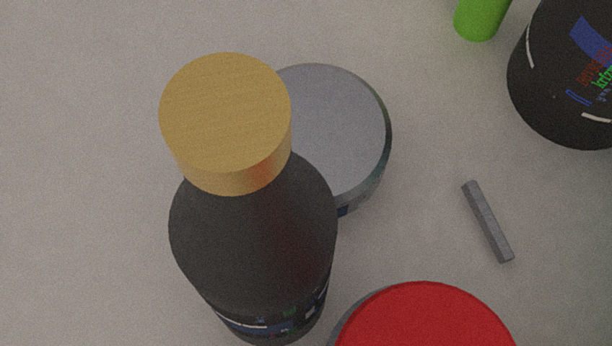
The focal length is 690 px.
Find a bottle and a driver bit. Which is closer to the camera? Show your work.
Bottle: pixel (247, 200), depth: about 17.4 cm
Driver bit: pixel (488, 222), depth: about 37.9 cm
Comparison: 17.4 < 37.9
Answer: bottle
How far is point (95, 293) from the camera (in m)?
0.374
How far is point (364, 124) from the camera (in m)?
0.369
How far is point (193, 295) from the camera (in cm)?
37.3
